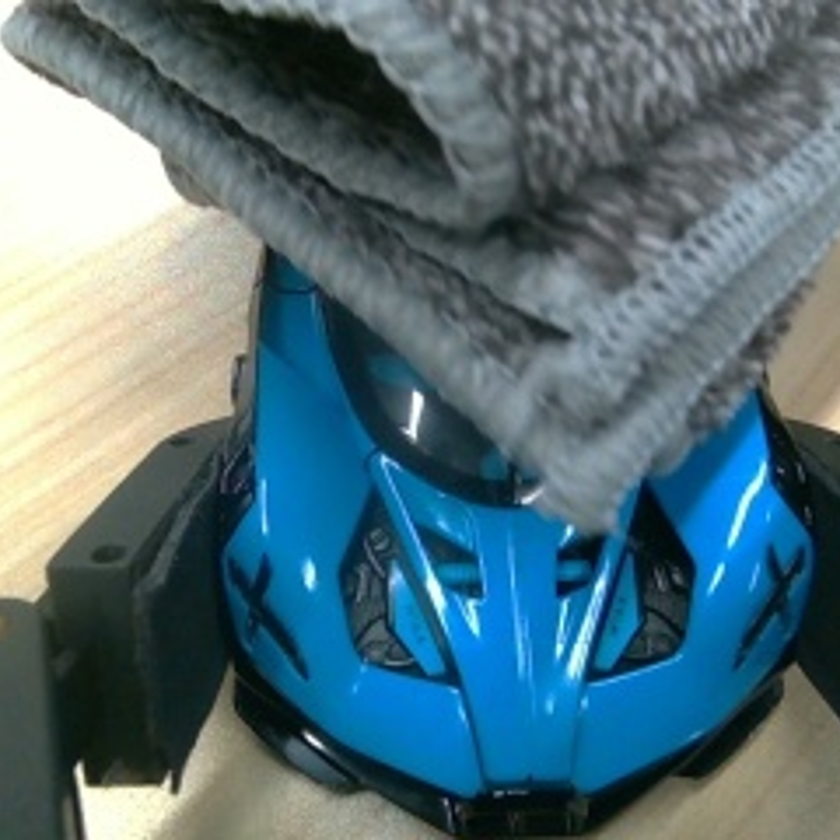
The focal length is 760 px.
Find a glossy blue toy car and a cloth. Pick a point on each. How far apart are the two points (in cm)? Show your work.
Glossy blue toy car: pixel (502, 663), depth ≈ 7.5 cm
Cloth: pixel (565, 180), depth ≈ 5.9 cm
Difference in the image plane ≈ 4.3 cm
Depth difference = 7.5 − 5.9 = 1.6 cm
Straight-line distance = √(difference in the image plane² + depth difference²) = √(4.3² + 1.6²) = 4.6 cm
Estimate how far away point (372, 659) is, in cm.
7.2
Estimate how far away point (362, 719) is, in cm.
7.0
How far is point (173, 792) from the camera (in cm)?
9.0
